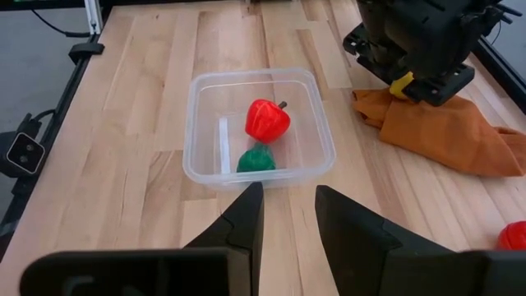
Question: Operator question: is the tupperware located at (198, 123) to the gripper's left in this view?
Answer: Yes

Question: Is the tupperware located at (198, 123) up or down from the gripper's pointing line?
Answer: Down.

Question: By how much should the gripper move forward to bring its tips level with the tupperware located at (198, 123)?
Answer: Roughly 23.6 cm.

